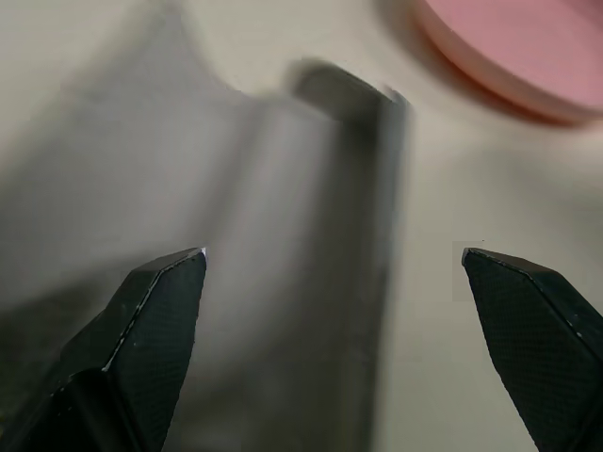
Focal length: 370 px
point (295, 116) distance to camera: 178 mm
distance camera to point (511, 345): 80 mm
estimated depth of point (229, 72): 185 mm
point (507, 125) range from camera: 220 mm
